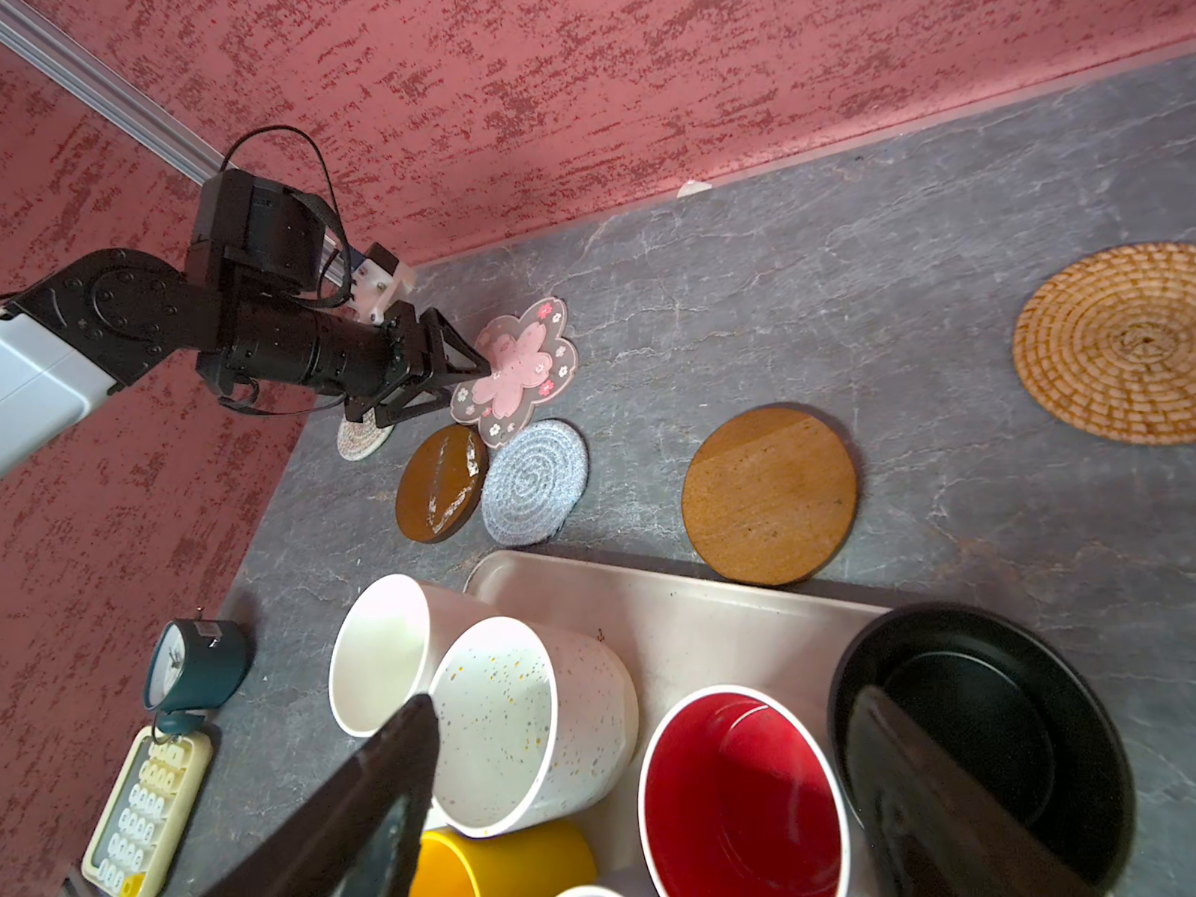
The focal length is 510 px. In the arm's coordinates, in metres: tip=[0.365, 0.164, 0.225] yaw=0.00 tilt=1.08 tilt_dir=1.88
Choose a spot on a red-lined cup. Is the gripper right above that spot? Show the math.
Red-lined cup: pixel (735, 794)
Where the gripper would land: (804, 746)
Gap right in the picture ≈ -0.057 m
Gap up in the picture ≈ -0.019 m
Picture right, in the arm's axes = (cos(yaw), sin(yaw)) = (cos(0.00), sin(0.00)) = (1.000, 0.000)
Picture up, in the arm's axes = (-sin(yaw), cos(yaw)) = (0.000, 1.000)
Move = gap right * picture right + gap up * picture up = -0.057 * (1.000, 0.000) + (-0.019) * (0.000, 1.000) = (-0.057, -0.019) m
New position = tip + move = (0.365, 0.164) + (-0.057, -0.019) = (0.308, 0.145) m
Distance to move = sqrt((-0.057)^2 + (-0.019)^2) = 0.060 m
Lined up (within 0.02 m)? 0.060 >= 0.02, so no
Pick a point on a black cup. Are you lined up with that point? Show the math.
Black cup: pixel (1017, 702)
Where the gripper would land: (804, 746)
Gap right in the picture ≈ 0.076 m
Gap up in the picture ≈ 0.017 m
Picture right, in the arm's axes = (cos(yaw), sin(yaw)) = (cos(0.00), sin(0.00)) = (1.000, 0.000)
Picture up, in the arm's axes = (-sin(yaw), cos(yaw)) = (0.000, 1.000)
Move = gap right * picture right + gap up * picture up = 0.076 * (1.000, 0.000) + 0.017 * (0.000, 1.000) = (0.076, 0.017) m
New position = tip + move = (0.365, 0.164) + (0.076, 0.017) = (0.441, 0.181) m
Distance to move = sqrt(0.076^2 + 0.017^2) = 0.078 m
Lined up (within 0.02 m)? 0.078 >= 0.02, so no
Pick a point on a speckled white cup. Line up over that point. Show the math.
Speckled white cup: pixel (502, 718)
Where the gripper would land: (804, 746)
Gap right in the picture ≈ -0.194 m
Gap up in the picture ≈ 0.015 m
Picture right, in the arm's axes = (cos(yaw), sin(yaw)) = (cos(0.00), sin(0.00)) = (1.000, 0.000)
Picture up, in the arm's axes = (-sin(yaw), cos(yaw)) = (0.000, 1.000)
Move = gap right * picture right + gap up * picture up = -0.194 * (1.000, 0.000) + 0.015 * (0.000, 1.000) = (-0.194, 0.015) m
New position = tip + move = (0.365, 0.164) + (-0.194, 0.015) = (0.171, 0.179) m
Distance to move = sqrt((-0.194)^2 + 0.015^2) = 0.195 m
Already lined up (within 0.02 m)? 0.195 >= 0.02, so no
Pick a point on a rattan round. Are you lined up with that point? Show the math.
Rattan round: pixel (1164, 343)
Where the gripper would land: (804, 746)
Gap right in the picture ≈ 0.183 m
Gap up in the picture ≈ 0.163 m
Picture right, in the arm's axes = (cos(yaw), sin(yaw)) = (cos(0.00), sin(0.00)) = (1.000, 0.000)
Picture up, in the arm's axes = (-sin(yaw), cos(yaw)) = (0.000, 1.000)
Move = gap right * picture right + gap up * picture up = 0.183 * (1.000, 0.000) + 0.163 * (0.000, 1.000) = (0.183, 0.163) m
New position = tip + move = (0.365, 0.164) + (0.183, 0.163) = (0.548, 0.327) m
Distance to move = sqrt(0.183^2 + 0.163^2) = 0.245 m
Lined up (within 0.02 m)? 0.245 >= 0.02, so no
